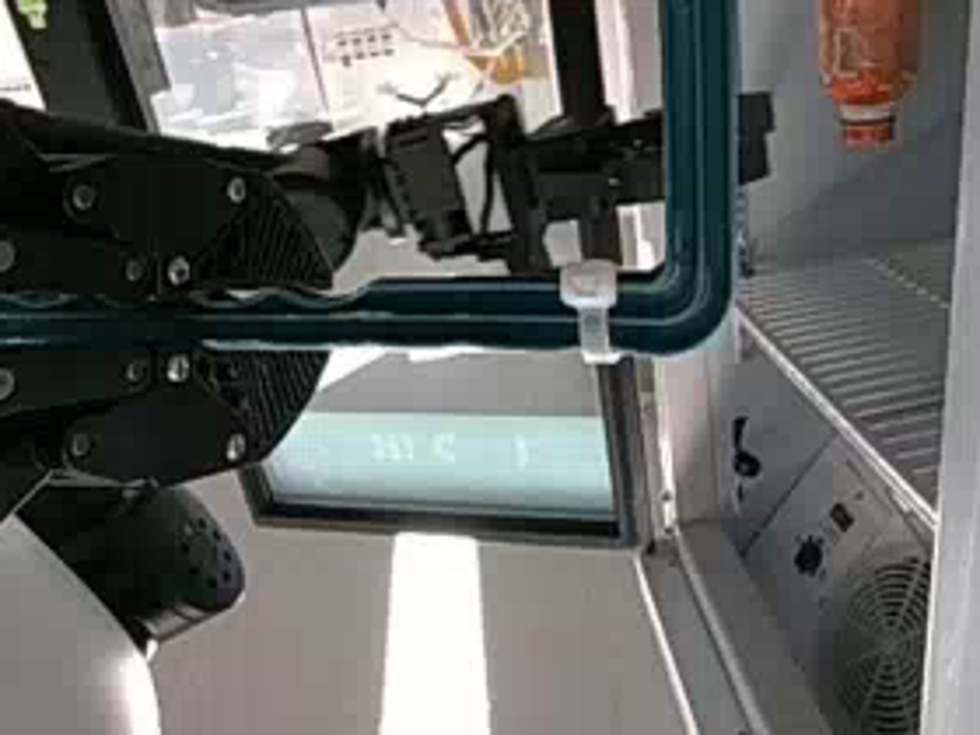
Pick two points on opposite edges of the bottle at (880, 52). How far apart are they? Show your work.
Actual span ≈ 6.4 cm
Opposite edges: (820, 52), (918, 52)
Apparent span = 918 - 820 = 98 px
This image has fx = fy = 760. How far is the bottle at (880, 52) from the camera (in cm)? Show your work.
Distance = focal length × actual span / apparent span = 760 × 6.4 / 98 = 49.6 cm
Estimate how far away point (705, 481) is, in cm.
84.0
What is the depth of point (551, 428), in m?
0.874
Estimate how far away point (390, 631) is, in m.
1.981
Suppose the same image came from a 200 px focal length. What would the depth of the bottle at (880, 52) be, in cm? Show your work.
Distance = focal length × actual span / apparent span = 200 × 6.4 / 98 = 13.1 cm
